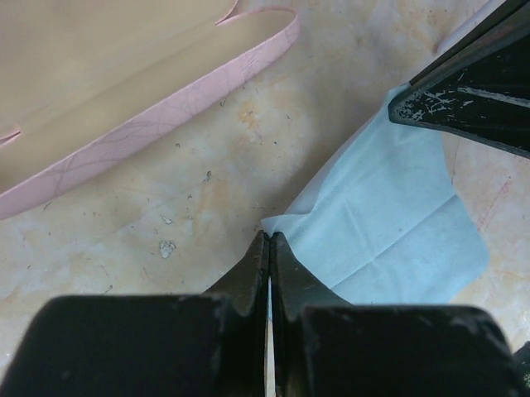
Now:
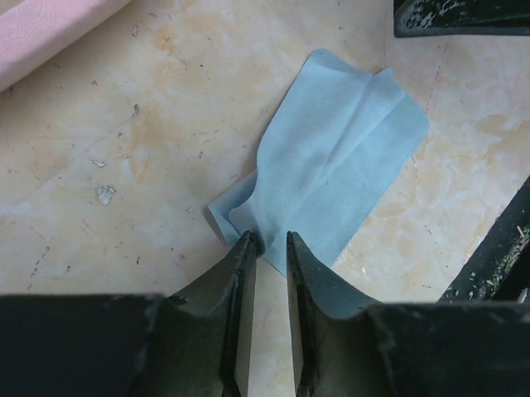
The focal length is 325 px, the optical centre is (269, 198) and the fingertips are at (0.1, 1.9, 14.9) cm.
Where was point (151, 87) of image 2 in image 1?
[225, 156]
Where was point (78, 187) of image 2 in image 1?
[145, 238]
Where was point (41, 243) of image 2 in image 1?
[107, 281]
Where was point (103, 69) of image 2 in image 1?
[187, 133]
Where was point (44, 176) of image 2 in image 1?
[120, 223]
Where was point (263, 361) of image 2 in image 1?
out of view
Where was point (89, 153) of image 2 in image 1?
[160, 209]
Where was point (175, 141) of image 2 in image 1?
[235, 211]
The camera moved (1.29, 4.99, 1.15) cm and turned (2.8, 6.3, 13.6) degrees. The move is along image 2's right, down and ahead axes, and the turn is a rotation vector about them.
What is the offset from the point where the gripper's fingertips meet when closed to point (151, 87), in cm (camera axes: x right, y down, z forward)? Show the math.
Same point in image 1: (225, 156)
Lens distortion: small
Without the rotation = (225, 156) rotated by (-2.8, -6.3, -13.6) degrees = (182, 187)
Shift in y = 187 − 87 = 100 px
Pixels from centre = 187 − 198 = -11 px
Depth = (focal length × move down − pixels from centre × move ahead) / shift = (325 × 4.99 − (-11) × 1.15) / 100 = (1621.75 − (-12.65)) / 100 = 1634.4 / 100 = 16.3 cm
Right of the camera ≈ -6.0 cm
Down from the camera ≈ -5.7 cm
From the fingertips = (right, down, depth) − fingertips = (-6.0, -5.7, 16.3) − (0.1, 1.9, 14.9) = (-6.1, -7.6, 1.4) cm
If I closed now, would that point be between the fingertips? no
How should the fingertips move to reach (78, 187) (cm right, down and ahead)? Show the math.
Same point in image 1: (145, 238)
Lens distortion: small
Without the rotation = (145, 238) rotated by (-2.8, -6.3, -13.6) degrees = (117, 291)
Shift in y = 291 − 187 = 104 px
Pixels from centre = 291 − 198 = 93 px
Depth = (focal length × move down − pixels from centre × move ahead) / shift = (325 × 4.99 − 93 × 1.15) / 104 = (1621.75 − 106.95) / 104 = 1514.8 / 104 = 14.6 cm
Right of the camera = (x − centre x) × depth / focal length = (78 − 269) × 14.6 / 325 = -8.6 cm
Down from the camera = (y − centre y) × depth / focal length = (187 − 198) × 14.6 / 325 = -0.5 cm
From the fingertips = (right, down, depth) − fingertips = (-8.6, -0.5, 14.6) − (0.1, 1.9, 14.9) = (-8.7, -2.4, -0.3) cm
If I closed now, would that point be between the fingertips? no
